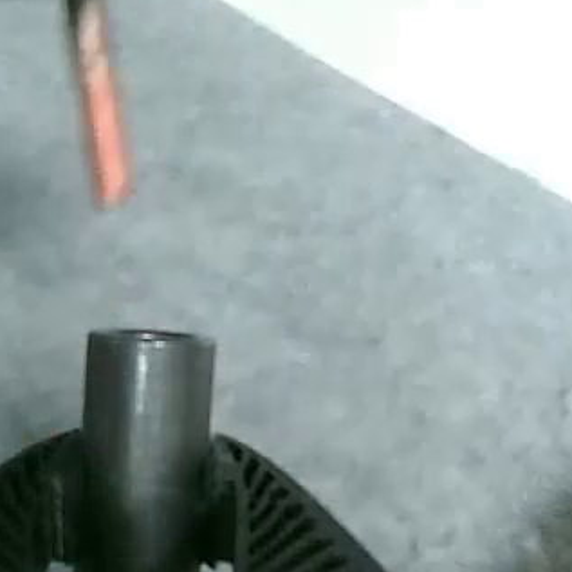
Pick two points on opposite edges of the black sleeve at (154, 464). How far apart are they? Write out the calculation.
Real span ≈ 1.9 cm
Edge pixels: (84, 458), (212, 469)
Apparent span = sqrt((212 - 84)^2 + (469 - 458)^2) = 128 px
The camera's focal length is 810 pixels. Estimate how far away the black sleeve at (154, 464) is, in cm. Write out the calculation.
Depth = focal length * real span / apparent span = 810 * 1.9 / 128 = 12.0 cm
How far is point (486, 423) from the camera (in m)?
0.307
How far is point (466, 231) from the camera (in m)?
0.400
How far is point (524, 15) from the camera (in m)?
0.416
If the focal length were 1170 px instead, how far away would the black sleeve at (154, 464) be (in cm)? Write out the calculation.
Depth = focal length * real span / apparent span = 1170 * 1.9 / 128 = 17.4 cm
